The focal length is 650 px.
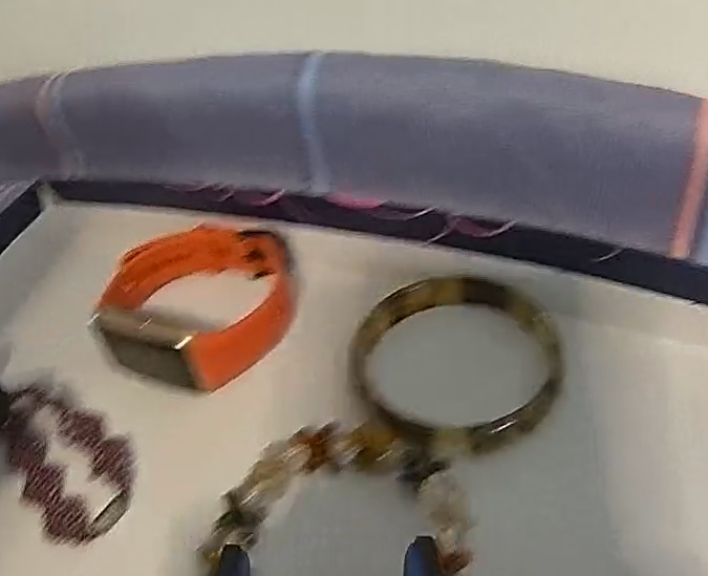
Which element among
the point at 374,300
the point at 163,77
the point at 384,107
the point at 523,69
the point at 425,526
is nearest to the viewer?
the point at 425,526

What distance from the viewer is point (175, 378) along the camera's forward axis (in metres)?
0.191

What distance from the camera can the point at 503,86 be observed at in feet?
0.783

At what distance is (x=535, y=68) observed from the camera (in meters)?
0.238

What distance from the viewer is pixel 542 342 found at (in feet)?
0.602

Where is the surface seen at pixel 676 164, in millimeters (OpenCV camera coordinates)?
(118, -50, 215)

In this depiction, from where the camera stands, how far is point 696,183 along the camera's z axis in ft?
0.703

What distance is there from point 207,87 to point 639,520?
25.7 centimetres

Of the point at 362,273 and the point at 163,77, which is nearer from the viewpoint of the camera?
the point at 362,273

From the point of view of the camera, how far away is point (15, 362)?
21.8cm

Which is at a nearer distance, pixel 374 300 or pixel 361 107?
pixel 374 300

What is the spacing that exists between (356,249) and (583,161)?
0.312ft

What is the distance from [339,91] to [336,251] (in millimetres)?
87

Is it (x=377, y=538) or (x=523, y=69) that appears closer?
(x=377, y=538)

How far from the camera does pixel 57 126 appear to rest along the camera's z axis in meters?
0.342

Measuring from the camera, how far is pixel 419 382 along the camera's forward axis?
0.600ft

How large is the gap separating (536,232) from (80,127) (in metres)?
0.267

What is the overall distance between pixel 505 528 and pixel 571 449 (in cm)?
2.9

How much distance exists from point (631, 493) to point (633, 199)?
0.125m

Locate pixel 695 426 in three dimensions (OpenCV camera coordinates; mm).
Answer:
(96, 35, 158)

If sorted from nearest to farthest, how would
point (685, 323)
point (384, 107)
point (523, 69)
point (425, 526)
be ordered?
point (425, 526) → point (685, 323) → point (523, 69) → point (384, 107)

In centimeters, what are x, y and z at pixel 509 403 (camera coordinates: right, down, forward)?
(4.3, 3.1, 17.3)

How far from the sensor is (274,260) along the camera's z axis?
214 millimetres
